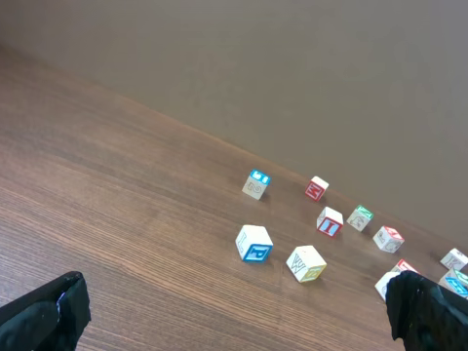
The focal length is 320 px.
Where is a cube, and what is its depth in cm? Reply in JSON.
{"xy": [306, 263], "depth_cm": 36.6}
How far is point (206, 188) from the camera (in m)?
0.46
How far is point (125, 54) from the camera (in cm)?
57.4
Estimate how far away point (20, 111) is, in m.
0.43
